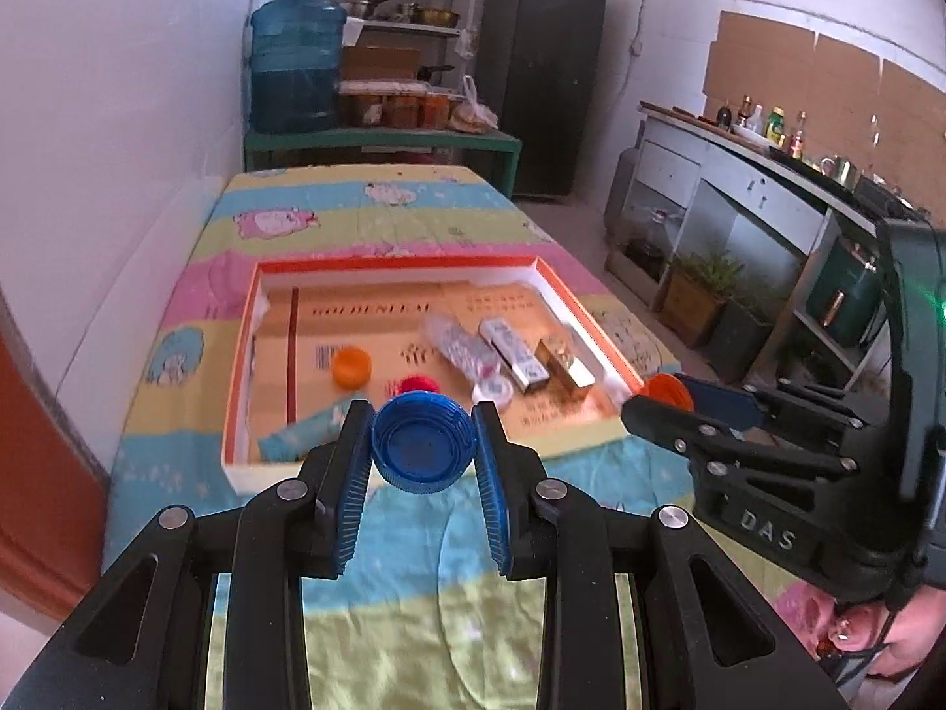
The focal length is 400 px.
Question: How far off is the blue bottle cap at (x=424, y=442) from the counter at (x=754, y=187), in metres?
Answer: 1.355 m

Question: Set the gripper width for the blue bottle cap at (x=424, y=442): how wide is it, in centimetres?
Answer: 3.1 cm

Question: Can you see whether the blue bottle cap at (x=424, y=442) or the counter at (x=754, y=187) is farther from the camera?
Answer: the counter

